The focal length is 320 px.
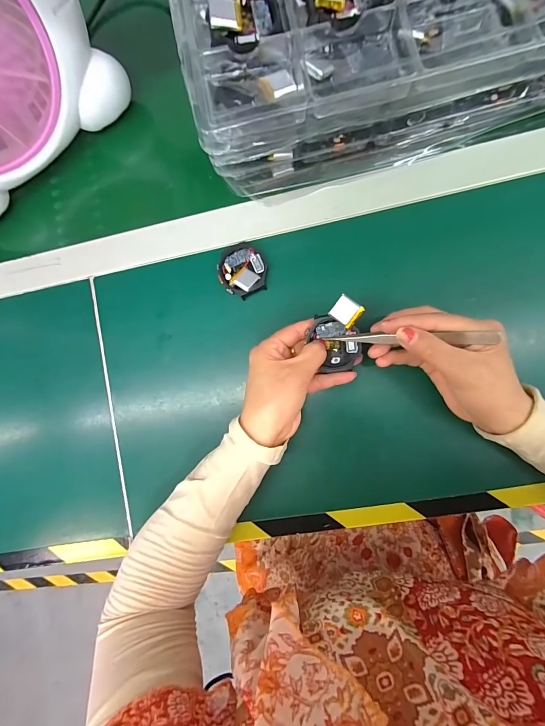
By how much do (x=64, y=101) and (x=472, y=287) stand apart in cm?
43.8

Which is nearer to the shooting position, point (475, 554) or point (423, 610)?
point (423, 610)

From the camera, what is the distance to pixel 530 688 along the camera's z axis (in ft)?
0.564

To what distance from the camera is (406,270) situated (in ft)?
1.073

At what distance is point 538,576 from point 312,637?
0.625 feet

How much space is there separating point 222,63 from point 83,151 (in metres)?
0.224

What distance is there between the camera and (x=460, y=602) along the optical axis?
0.221 m

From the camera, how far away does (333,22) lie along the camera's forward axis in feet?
0.759

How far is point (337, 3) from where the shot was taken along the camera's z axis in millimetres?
226

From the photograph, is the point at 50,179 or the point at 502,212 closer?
the point at 502,212

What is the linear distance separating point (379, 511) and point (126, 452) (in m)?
0.269

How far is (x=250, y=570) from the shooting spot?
46.0cm

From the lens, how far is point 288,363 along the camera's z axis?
26.0cm

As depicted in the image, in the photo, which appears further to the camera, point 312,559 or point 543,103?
point 312,559

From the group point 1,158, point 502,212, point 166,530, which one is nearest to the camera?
point 166,530

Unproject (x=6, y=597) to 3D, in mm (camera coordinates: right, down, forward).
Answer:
(-1037, 917, 1251)

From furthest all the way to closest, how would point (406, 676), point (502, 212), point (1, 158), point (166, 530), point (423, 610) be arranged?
point (1, 158) → point (502, 212) → point (166, 530) → point (423, 610) → point (406, 676)

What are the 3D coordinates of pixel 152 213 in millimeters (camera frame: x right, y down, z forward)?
(-197, -246, 527)

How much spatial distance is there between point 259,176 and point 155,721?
1.391 feet

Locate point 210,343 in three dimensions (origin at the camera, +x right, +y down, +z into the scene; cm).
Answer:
(-6.6, -2.1, 33.7)

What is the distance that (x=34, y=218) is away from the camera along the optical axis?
40.4 centimetres

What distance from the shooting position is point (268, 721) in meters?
0.173

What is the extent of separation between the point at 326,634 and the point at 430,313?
0.242 metres
